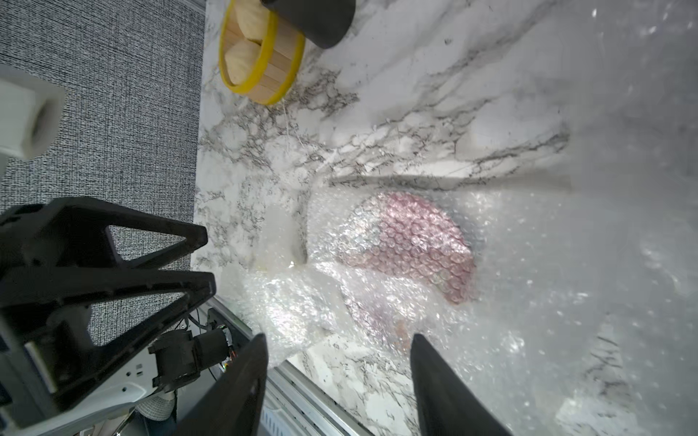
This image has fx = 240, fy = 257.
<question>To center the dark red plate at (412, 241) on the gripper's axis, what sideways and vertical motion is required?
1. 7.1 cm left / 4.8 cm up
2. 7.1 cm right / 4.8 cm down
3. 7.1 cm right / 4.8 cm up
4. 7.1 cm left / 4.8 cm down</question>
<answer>2</answer>
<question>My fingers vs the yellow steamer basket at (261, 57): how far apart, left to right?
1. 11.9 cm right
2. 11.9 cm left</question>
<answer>2</answer>
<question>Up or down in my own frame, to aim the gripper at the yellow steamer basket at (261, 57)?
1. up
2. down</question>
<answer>1</answer>
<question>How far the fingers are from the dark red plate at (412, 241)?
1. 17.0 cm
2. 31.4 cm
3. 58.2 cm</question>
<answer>1</answer>
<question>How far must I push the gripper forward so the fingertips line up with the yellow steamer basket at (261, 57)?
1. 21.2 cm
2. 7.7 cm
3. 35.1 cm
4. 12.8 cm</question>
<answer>3</answer>
